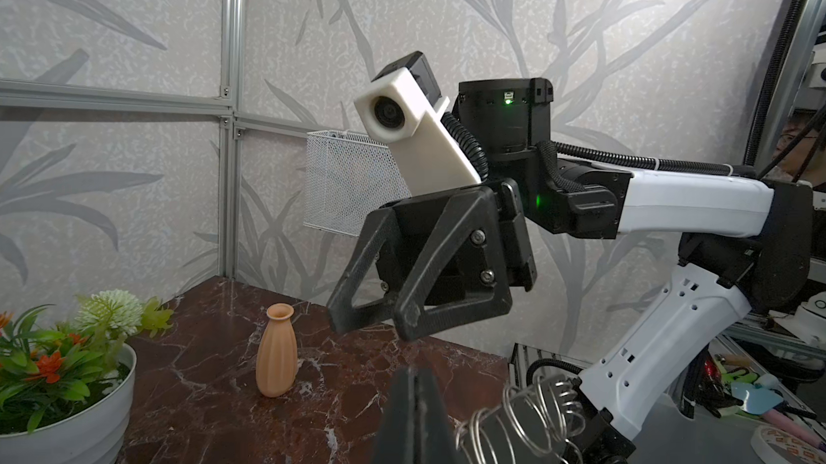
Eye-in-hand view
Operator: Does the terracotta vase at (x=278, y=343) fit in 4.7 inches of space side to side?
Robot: yes
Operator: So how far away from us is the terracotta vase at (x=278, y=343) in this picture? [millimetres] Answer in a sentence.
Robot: The distance between the lens and the terracotta vase at (x=278, y=343) is 501 millimetres.
